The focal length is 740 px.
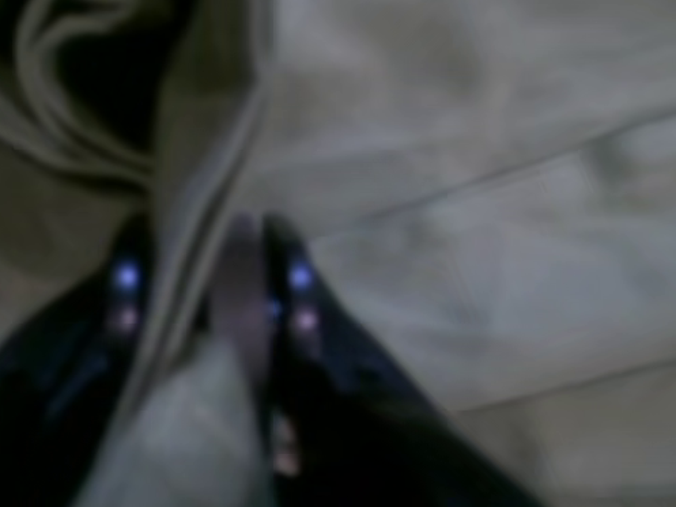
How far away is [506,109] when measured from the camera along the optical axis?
0.164 metres

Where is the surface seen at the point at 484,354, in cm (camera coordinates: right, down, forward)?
(2.7, 2.0, 14.9)

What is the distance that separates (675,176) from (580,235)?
0.023 meters

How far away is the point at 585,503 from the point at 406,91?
8.9cm

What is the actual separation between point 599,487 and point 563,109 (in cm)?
7.7

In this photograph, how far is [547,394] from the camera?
15.2cm

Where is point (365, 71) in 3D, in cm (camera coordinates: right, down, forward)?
(0.5, -3.8, 16.0)

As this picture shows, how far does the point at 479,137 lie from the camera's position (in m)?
0.162

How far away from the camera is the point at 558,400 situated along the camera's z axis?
15.2 centimetres

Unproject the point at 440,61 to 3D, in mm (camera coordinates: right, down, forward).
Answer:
(20, -40, 163)

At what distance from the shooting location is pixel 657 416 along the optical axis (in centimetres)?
15.4

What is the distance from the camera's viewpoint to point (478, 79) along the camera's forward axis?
0.535 feet

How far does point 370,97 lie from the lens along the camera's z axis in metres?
0.160

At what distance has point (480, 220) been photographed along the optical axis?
15.8cm

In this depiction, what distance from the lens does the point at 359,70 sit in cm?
16.0

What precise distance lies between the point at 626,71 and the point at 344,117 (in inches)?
2.30
